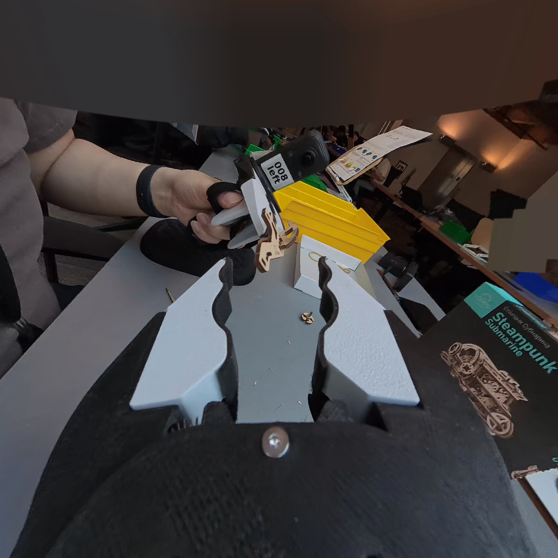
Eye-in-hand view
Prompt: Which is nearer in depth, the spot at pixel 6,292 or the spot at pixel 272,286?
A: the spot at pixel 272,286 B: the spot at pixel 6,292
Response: B

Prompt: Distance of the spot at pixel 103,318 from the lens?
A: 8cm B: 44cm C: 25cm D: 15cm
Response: C

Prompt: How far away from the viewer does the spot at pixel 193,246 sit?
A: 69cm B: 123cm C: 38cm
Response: C

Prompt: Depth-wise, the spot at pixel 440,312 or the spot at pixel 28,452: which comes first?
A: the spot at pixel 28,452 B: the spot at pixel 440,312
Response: A

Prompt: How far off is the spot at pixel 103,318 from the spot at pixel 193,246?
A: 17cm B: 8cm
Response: A

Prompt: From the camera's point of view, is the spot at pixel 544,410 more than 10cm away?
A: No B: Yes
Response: B

